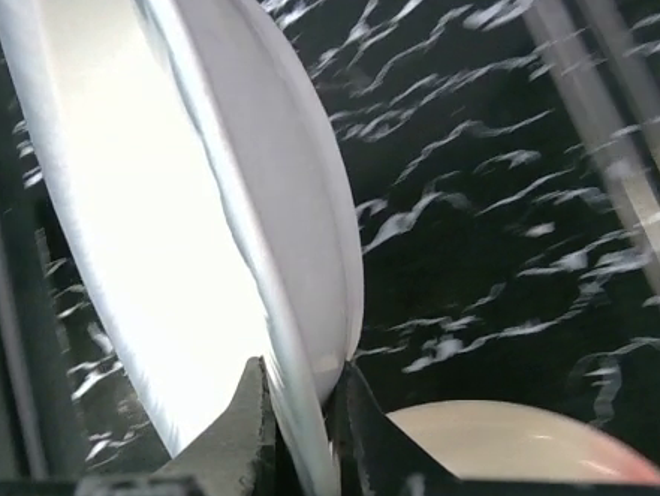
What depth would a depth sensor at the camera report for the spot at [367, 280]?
0.295m.
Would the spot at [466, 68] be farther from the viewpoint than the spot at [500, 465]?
Yep.
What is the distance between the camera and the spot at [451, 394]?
0.269m.
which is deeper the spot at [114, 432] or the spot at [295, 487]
The spot at [114, 432].
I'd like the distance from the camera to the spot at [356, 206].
0.306m.
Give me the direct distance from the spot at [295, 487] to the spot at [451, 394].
0.184m.
